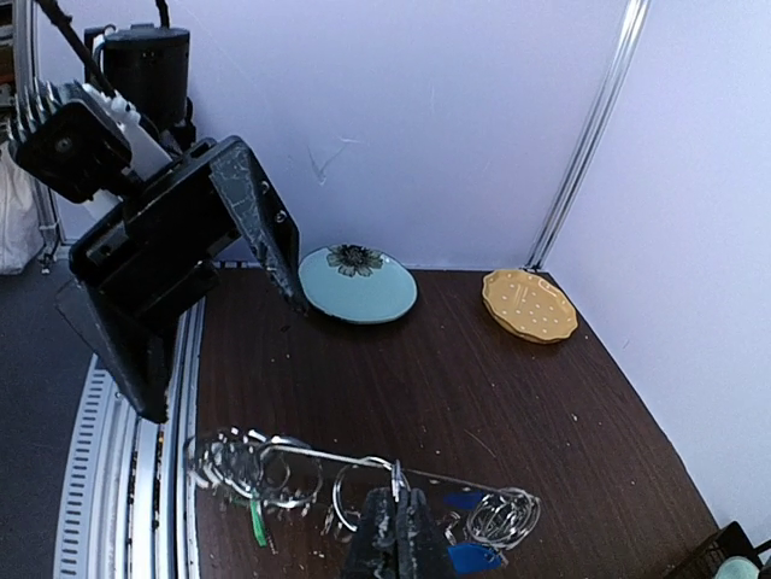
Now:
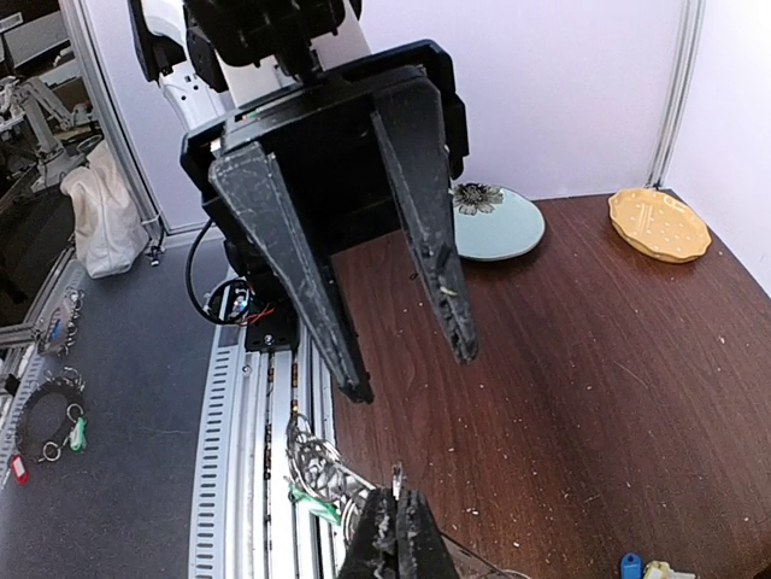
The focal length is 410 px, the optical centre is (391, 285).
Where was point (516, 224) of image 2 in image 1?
[390, 291]
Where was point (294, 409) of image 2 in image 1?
[160, 440]
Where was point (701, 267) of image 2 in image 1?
[565, 349]
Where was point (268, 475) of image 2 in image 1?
[131, 500]
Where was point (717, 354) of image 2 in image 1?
[568, 430]
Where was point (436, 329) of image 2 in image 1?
[299, 382]
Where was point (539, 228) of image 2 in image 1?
[411, 297]
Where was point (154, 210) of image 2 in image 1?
[53, 217]
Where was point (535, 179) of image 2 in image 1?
[418, 249]
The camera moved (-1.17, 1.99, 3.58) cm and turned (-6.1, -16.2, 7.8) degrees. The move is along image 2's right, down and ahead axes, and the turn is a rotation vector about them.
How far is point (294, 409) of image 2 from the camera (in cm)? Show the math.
Match in image 1: (160, 440)
Lens distortion: too large to triangulate
Estimated depth ≈ 43.0 cm
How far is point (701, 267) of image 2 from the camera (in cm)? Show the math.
Match in image 1: (565, 349)
Lens distortion: too large to triangulate
Estimated depth ≈ 53.5 cm
